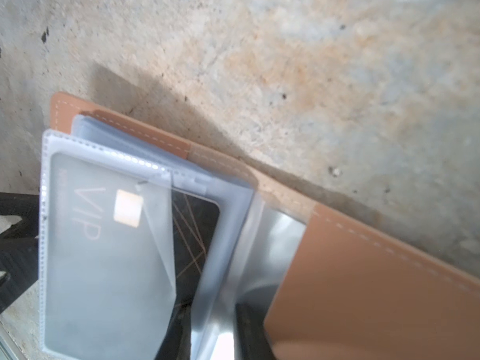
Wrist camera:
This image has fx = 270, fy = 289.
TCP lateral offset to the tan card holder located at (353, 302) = right by 36 millimetres
